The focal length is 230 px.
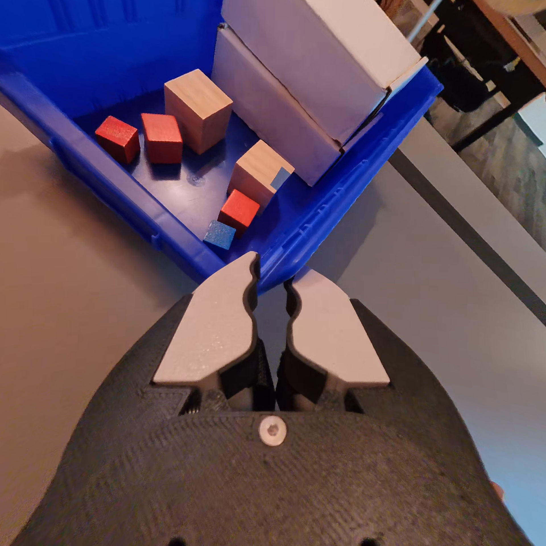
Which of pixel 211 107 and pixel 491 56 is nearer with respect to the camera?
pixel 211 107

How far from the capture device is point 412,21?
2.688m

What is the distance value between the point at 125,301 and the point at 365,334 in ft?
0.518

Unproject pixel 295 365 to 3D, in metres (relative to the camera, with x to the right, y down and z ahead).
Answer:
(0.007, 0.029, 0.072)

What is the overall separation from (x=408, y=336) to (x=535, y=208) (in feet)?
11.674

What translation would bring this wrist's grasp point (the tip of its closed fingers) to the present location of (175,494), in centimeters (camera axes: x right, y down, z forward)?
(-1.7, 4.8, -10.4)

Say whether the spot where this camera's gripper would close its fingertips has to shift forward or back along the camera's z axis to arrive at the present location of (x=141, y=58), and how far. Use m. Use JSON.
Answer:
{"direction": "forward", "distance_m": 0.043}

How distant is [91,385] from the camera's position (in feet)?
0.460

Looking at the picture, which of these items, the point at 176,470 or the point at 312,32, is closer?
the point at 176,470

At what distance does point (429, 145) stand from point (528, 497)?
495mm

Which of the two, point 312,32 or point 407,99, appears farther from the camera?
point 407,99

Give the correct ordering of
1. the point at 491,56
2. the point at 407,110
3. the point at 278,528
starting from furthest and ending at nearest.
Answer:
the point at 491,56 → the point at 407,110 → the point at 278,528

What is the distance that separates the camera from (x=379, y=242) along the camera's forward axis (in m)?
0.281

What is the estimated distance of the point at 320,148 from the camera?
0.217m

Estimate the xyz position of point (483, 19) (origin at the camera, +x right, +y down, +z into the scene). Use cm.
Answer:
(97.5, -117.2, 106.0)

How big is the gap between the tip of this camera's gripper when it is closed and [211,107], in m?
0.142

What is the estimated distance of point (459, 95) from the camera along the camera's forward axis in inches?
54.24

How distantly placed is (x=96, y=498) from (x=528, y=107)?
16.340ft

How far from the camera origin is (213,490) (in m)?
0.042

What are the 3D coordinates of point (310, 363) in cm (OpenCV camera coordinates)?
(1.1, 2.7, 6.8)

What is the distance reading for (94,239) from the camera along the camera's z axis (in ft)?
0.538

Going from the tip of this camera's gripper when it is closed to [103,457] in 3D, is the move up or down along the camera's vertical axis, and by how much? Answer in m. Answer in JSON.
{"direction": "down", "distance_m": 0.047}

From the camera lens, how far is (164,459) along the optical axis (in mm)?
45

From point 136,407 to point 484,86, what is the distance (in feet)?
7.317

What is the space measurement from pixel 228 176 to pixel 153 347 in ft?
0.612

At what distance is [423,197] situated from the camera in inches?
13.70

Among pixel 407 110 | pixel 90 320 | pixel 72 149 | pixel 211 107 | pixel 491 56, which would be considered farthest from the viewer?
pixel 491 56
